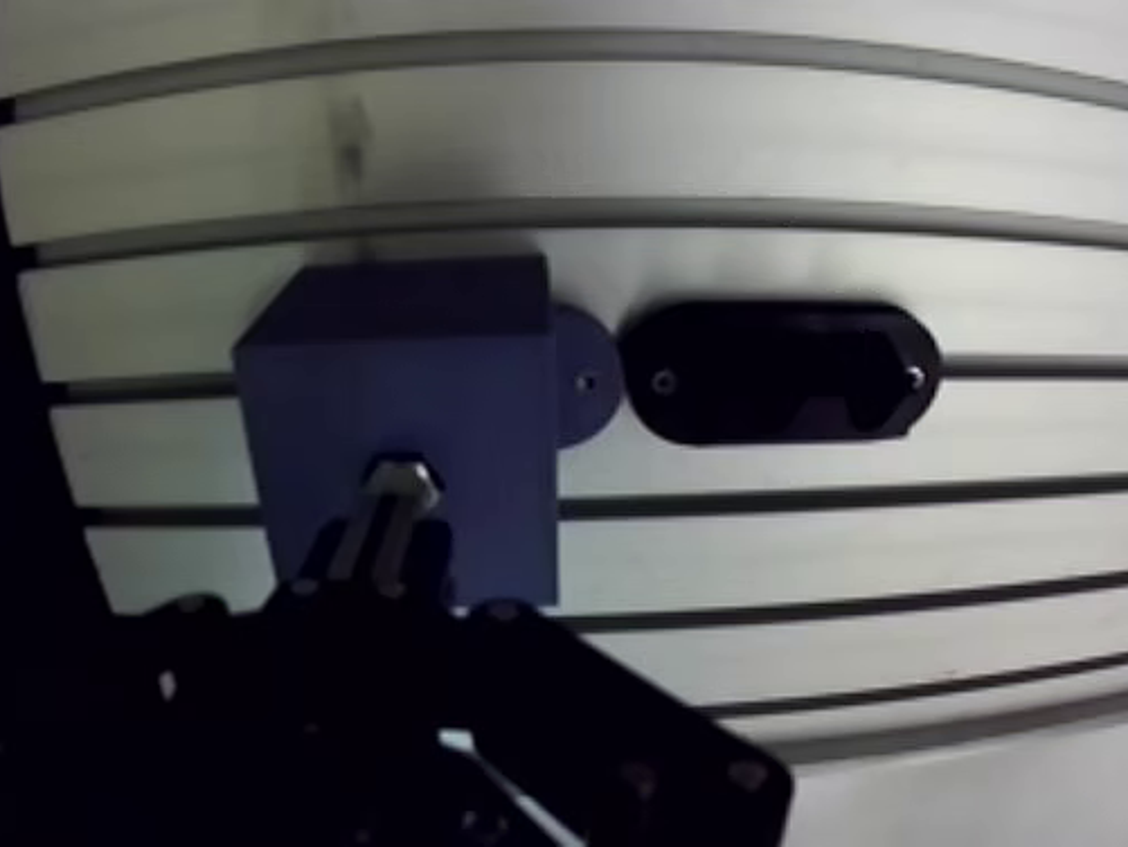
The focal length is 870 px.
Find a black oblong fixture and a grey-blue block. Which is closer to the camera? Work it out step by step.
Black oblong fixture: at (753, 372), depth ≈ 24.2 cm
Grey-blue block: at (395, 354), depth ≈ 19.1 cm
Compare the depths: 19.1 < 24.2
Closer: grey-blue block
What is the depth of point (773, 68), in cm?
22.7
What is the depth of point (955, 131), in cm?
23.4
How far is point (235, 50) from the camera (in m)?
0.22
